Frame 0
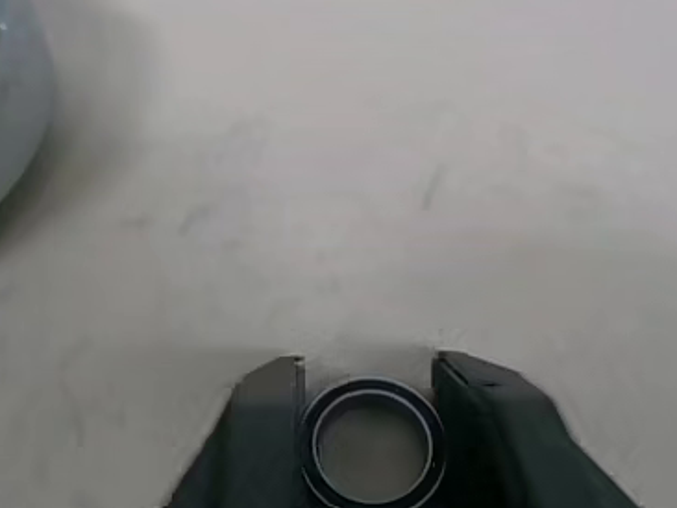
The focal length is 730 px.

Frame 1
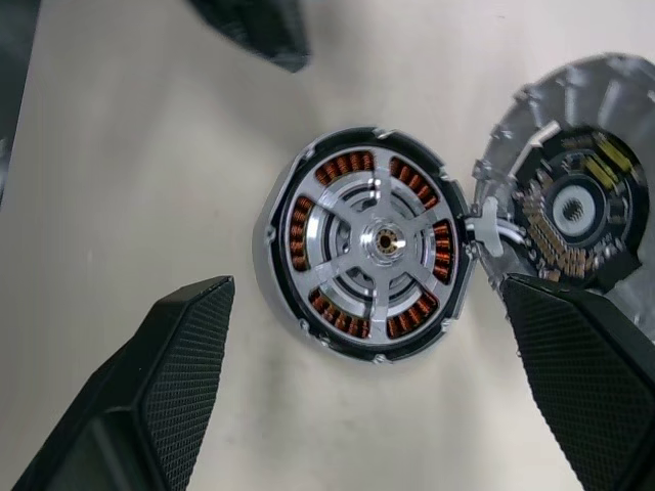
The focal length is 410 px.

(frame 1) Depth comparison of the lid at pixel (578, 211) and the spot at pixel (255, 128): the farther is the spot at pixel (255, 128).
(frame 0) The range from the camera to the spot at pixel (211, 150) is 0.131 meters.
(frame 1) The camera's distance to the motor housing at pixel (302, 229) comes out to 0.155 meters.
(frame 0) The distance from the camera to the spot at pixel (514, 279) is 0.116 meters.
